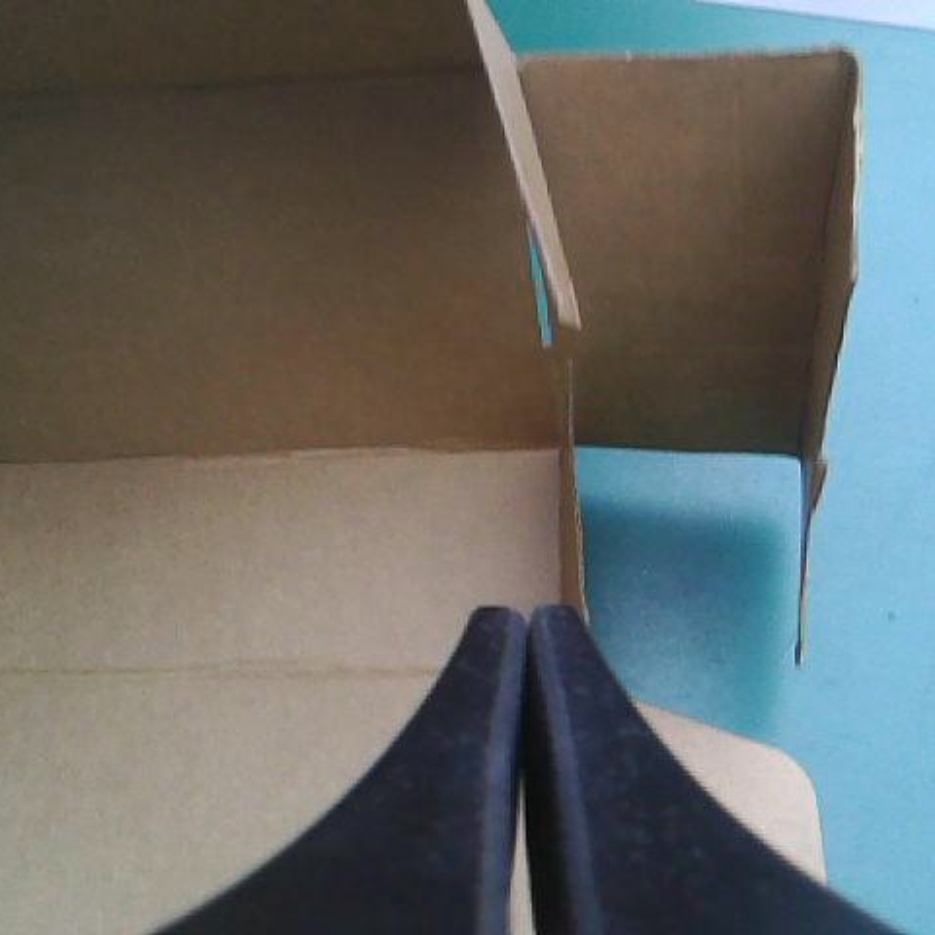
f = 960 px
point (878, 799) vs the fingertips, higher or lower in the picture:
lower
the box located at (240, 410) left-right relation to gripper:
left
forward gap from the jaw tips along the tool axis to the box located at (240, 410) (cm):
28
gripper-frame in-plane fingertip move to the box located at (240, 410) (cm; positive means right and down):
[-12, 7]
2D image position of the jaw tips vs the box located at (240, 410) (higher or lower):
lower
